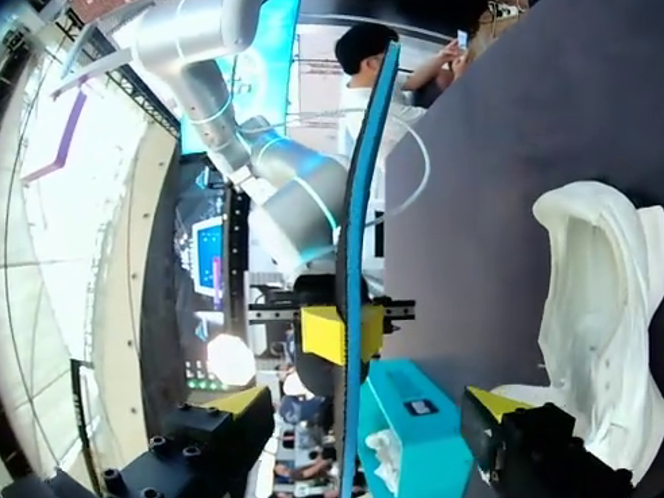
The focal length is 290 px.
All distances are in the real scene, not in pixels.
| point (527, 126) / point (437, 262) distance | 0.3 metres |
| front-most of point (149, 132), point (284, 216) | point (284, 216) |
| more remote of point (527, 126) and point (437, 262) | point (437, 262) |
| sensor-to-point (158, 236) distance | 5.5 metres |
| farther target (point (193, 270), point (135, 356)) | point (193, 270) |
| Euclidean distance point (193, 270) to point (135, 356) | 2.4 metres |
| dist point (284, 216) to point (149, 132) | 6.4 metres |
